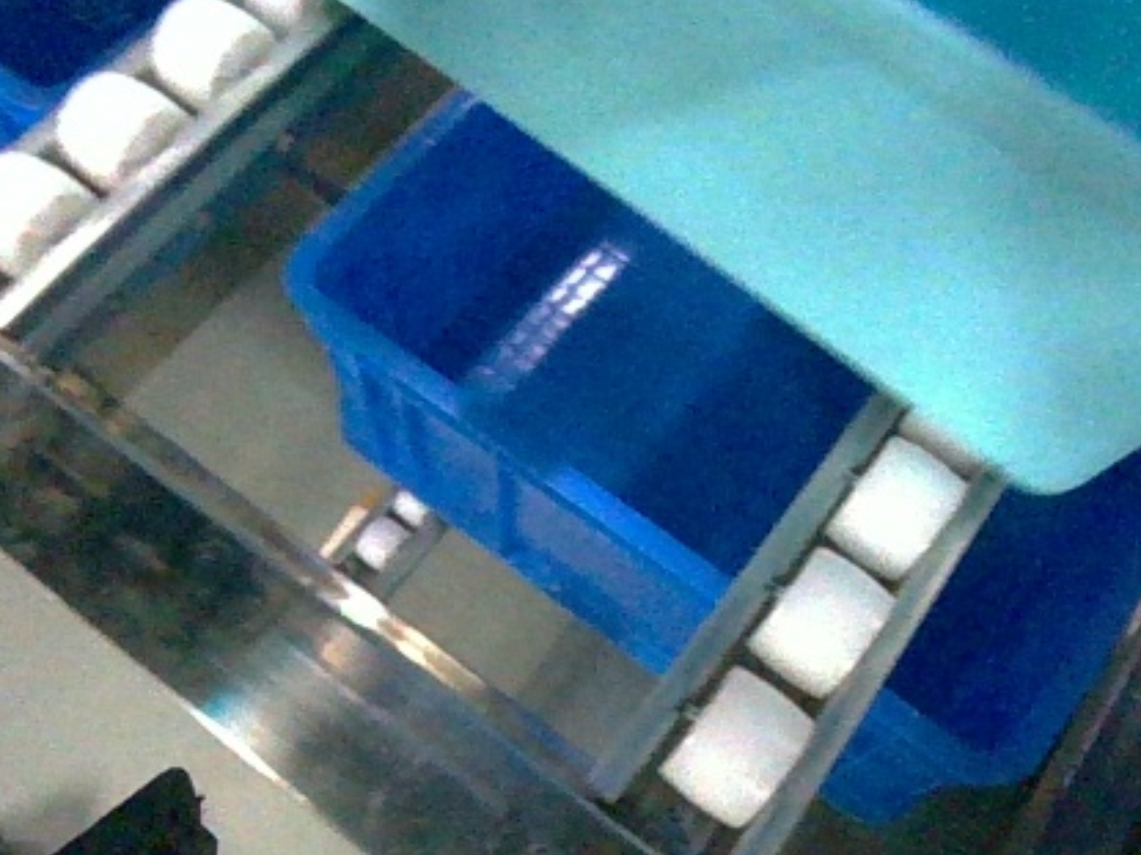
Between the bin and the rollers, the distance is 10.9 centimeters.
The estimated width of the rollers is 4.4 centimeters.
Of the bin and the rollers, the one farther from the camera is the rollers.
